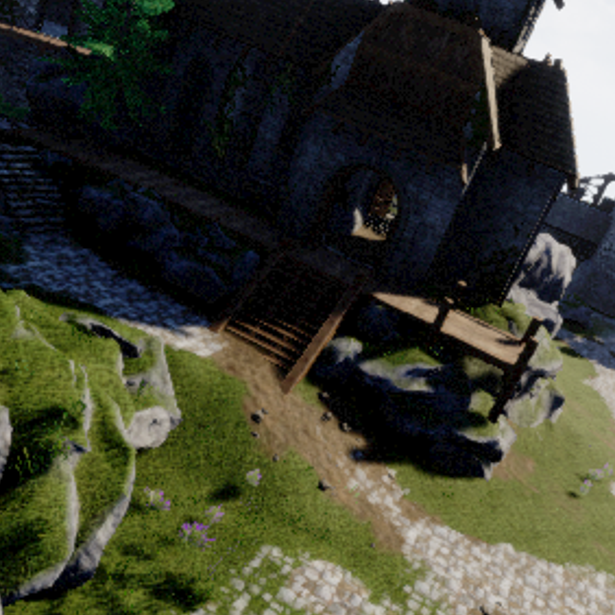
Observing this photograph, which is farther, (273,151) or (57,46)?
(57,46)

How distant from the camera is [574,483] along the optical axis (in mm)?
25861

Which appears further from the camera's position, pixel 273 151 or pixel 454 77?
pixel 273 151

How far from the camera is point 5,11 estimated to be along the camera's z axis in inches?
1693

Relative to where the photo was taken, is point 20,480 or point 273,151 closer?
point 20,480

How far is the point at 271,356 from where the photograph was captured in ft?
71.7

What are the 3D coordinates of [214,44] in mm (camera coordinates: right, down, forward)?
(-3834, -10753, 29172)

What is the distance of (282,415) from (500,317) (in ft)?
36.8

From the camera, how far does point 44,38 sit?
42.8 metres

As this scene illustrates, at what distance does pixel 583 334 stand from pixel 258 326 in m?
31.3

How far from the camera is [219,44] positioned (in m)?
29.4

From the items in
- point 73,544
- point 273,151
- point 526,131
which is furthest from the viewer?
point 273,151

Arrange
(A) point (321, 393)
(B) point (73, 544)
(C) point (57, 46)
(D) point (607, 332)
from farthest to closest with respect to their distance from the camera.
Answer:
(D) point (607, 332), (C) point (57, 46), (A) point (321, 393), (B) point (73, 544)

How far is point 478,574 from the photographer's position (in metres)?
18.7

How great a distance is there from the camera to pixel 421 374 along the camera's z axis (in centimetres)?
2229

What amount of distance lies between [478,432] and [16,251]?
1601 centimetres

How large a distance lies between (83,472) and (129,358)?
4.42m

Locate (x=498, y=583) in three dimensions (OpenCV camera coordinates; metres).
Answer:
(5.15, 7.49, 18.62)

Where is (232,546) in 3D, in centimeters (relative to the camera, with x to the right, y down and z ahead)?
(-179, 569, 1630)

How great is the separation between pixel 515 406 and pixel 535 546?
7.12 m

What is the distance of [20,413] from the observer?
1428 cm

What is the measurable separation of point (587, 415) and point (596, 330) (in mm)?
18771

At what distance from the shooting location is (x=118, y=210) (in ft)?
82.1
